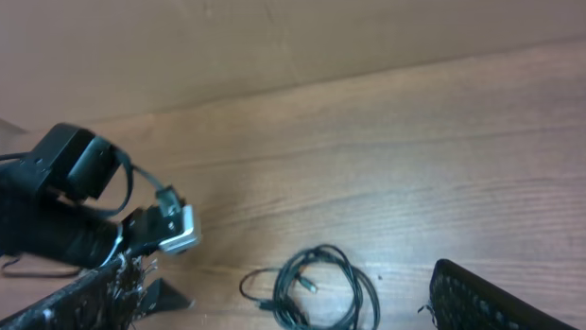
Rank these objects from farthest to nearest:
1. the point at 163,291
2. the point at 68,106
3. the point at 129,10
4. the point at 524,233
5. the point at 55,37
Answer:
the point at 68,106, the point at 55,37, the point at 129,10, the point at 524,233, the point at 163,291

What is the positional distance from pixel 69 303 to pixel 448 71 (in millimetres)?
664

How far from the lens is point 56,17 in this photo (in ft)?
1.691

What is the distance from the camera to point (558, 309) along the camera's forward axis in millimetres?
413

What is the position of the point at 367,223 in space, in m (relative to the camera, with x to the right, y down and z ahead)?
(0.125, 0.099, 0.522)

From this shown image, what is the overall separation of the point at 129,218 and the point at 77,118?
0.608 metres

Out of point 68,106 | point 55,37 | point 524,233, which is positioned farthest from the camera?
point 68,106

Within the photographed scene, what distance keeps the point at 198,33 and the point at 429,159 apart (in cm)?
46.8

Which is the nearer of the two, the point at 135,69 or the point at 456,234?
the point at 456,234

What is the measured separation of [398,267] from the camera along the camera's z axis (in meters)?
0.484

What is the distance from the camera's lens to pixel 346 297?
0.488 metres

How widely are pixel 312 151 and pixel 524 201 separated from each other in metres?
0.353

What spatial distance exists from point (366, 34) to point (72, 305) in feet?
1.904

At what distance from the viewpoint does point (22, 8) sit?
1.647 ft

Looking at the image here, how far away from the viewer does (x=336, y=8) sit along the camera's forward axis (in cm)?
50.0

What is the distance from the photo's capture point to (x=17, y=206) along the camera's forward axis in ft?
0.866

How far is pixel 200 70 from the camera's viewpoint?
63.7 cm

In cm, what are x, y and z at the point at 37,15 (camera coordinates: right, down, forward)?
(-43.8, -25.6, 51.2)

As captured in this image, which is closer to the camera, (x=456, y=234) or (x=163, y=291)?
(x=163, y=291)

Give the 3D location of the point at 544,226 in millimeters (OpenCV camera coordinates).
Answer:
(370, 90, 452)

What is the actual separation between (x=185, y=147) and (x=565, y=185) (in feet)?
2.298

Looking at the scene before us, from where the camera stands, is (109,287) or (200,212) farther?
(200,212)

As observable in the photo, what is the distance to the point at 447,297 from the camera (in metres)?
0.086
